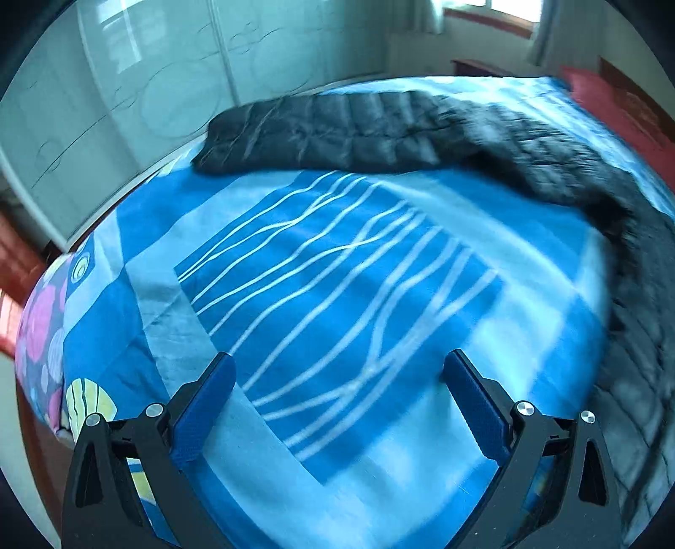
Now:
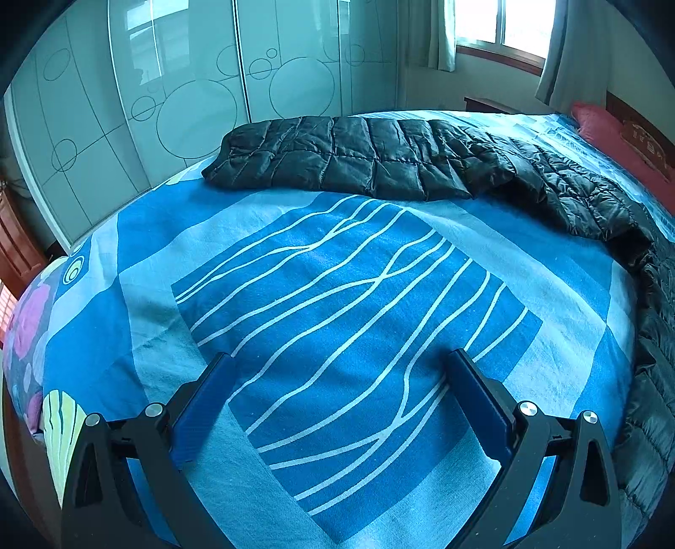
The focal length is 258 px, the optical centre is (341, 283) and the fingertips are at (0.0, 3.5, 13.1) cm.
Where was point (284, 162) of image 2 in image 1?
[266, 145]
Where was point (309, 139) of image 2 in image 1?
[289, 120]
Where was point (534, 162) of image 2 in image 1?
[512, 129]
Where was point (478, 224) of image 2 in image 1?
[448, 193]
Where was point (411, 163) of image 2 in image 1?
[386, 137]
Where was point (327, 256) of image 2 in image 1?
[308, 229]
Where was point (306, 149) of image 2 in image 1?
[286, 130]
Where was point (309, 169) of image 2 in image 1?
[289, 151]
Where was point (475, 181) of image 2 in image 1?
[446, 152]
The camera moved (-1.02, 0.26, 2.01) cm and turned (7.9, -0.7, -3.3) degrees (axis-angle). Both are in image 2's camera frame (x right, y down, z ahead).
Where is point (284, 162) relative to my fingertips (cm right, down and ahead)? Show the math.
In image 1: (266, 145)
Lens distortion: too large to triangulate
Estimated depth ≈ 19.0 cm
Right of the camera ≈ -4.6 cm
Down from the camera ≈ -9.8 cm
From the fingertips = (right, down, depth) - fingertips = (-4.6, -9.8, 19.0) - (0.0, 3.5, 13.1) = (-4.6, -13.3, 5.9) cm
Is that point where the fingertips would close? no
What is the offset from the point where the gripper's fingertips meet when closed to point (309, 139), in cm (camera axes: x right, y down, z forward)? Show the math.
In image 1: (289, 120)
Lens distortion: too large to triangulate
Estimated depth ≈ 20.5 cm
Right of the camera ≈ -2.8 cm
Down from the camera ≈ -12.9 cm
From the fingertips = (right, down, depth) - fingertips = (-2.8, -12.9, 20.5) - (0.0, 3.5, 13.1) = (-2.8, -16.4, 7.4) cm
Is that point where the fingertips would close? no
